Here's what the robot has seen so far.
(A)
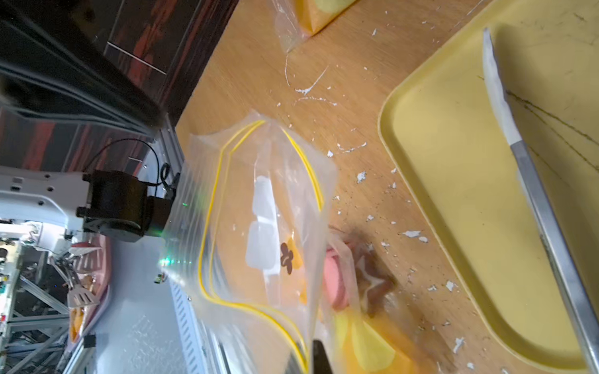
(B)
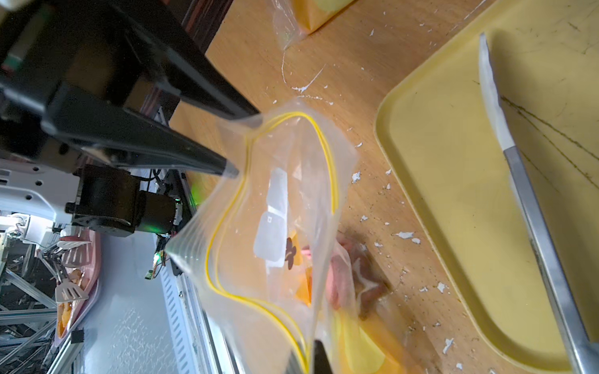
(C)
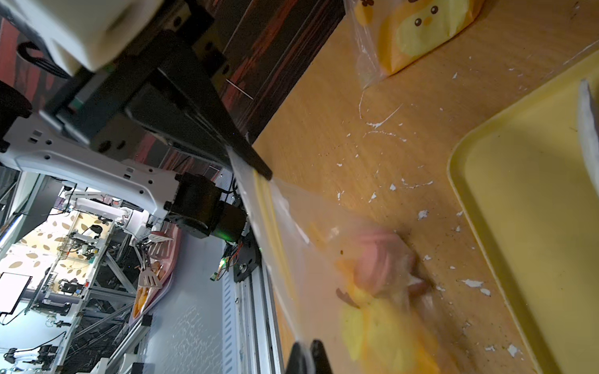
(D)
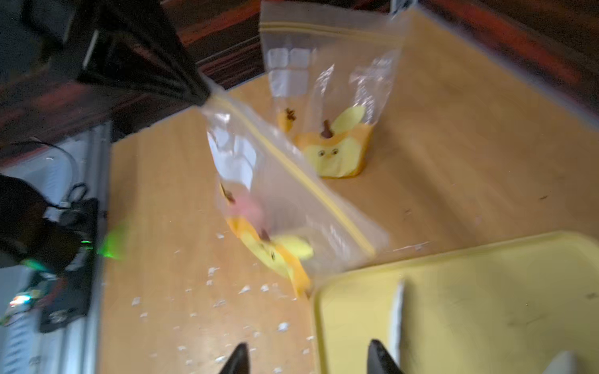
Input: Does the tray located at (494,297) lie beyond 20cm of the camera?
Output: yes
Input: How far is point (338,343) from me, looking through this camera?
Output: Point (338,343) sits about 27.5cm away.
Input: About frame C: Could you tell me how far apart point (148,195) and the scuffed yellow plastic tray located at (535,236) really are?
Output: The distance is about 44.7cm.
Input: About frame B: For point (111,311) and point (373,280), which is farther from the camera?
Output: The more distant is point (111,311).
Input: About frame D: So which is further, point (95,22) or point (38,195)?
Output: Looks like point (38,195).
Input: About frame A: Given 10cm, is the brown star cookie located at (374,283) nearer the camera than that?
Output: no
